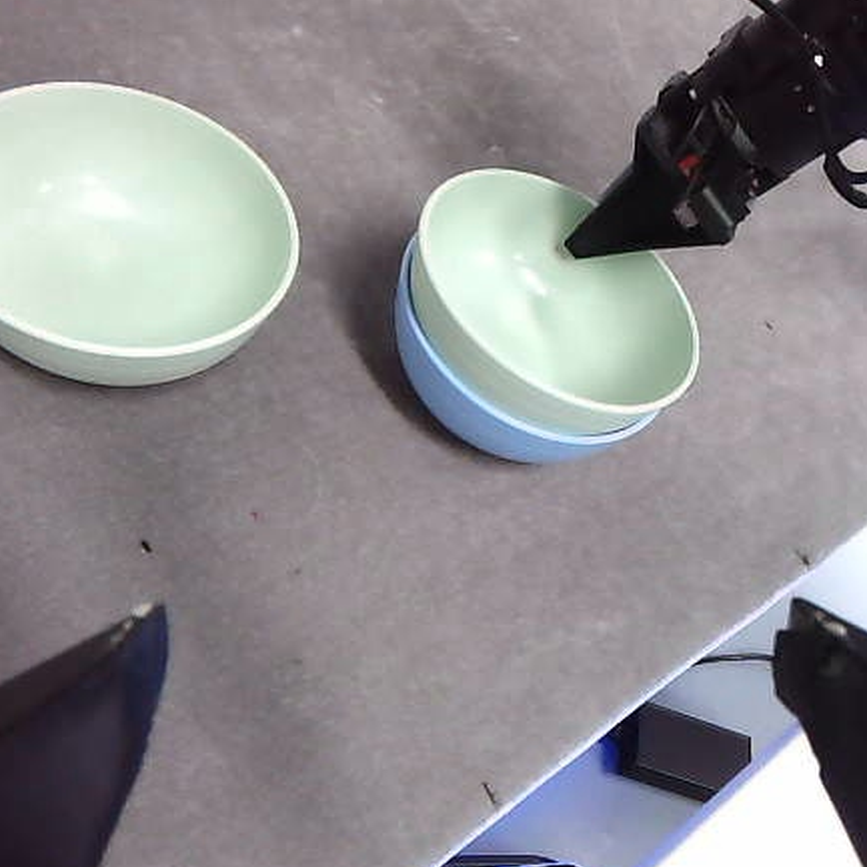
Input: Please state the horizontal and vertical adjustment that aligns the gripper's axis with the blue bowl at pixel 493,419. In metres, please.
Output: 0.007 metres right, 0.048 metres down
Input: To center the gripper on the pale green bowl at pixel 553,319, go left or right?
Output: right
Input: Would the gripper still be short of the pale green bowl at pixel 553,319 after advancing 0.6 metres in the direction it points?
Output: no
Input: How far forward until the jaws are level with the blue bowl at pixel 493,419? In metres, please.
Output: 0.240 metres
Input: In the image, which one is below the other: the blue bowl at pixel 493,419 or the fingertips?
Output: the fingertips
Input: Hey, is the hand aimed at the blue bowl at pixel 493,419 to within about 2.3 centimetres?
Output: no
